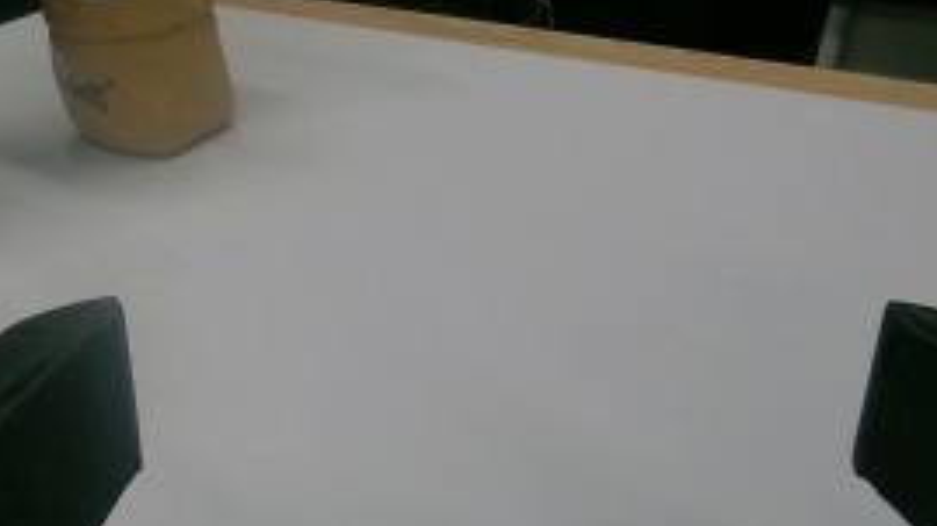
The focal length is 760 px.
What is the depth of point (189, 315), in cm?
26.0
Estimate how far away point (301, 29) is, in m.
0.50
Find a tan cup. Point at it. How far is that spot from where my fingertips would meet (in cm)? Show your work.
Where the fingertips would meet: pixel (486, 340), depth ~ 11.2 cm
Tan cup: pixel (134, 36), depth ~ 32.5 cm
Forward = object depth - fingertip depth = 32.5 - 11.2 = 21.3 cm
Right of the fingertips ~ -13.5 cm
Down from the fingertips ~ -11.8 cm
Distance = sqrt(forward**2 + right**2 + down**2) = sqrt(21.3**2 + (-13.5)**2 + (-11.8)**2) = 27.8 cm
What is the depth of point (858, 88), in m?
0.42
